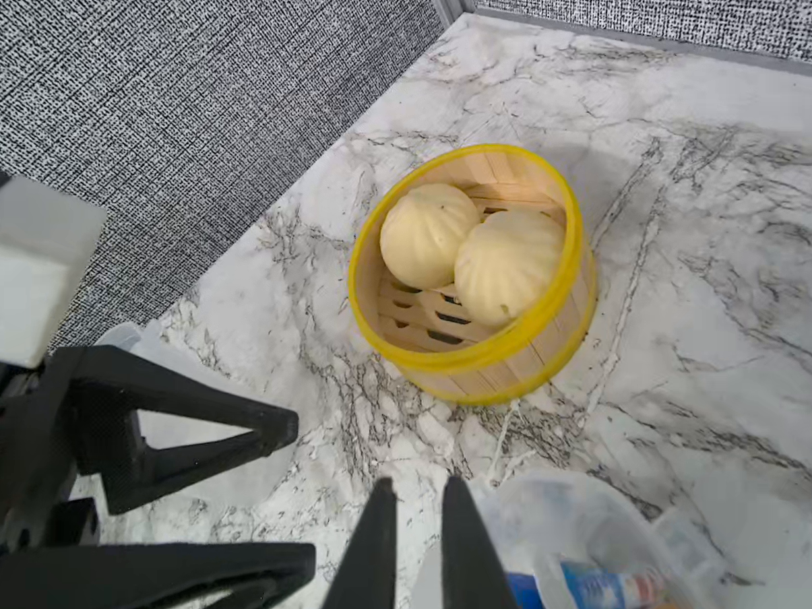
How much approach distance remains between the fingertips and the yellow steamer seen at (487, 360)?
Options: 8.2 cm | 23.1 cm | 13.8 cm | 4.9 cm

13.8 cm

Exercise: find the lateral displacement from the fingertips to the toothpaste tube.
Options: 4.8 cm right | 4.8 cm left

4.8 cm right

how much do we shift the wrist sideways to center the fingers on the yellow steamer
Options: 3.6 cm left | 3.6 cm right

3.6 cm right

Report the distance the toothpaste tube lies ahead of the fingertips along the gripper's heading. Measure in cm.

0.8 cm.

In the wrist cam, what up/down offset separates the end effector's pointing axis from the toothpaste tube?
Options: 4.3 cm up | 4.3 cm down

4.3 cm down

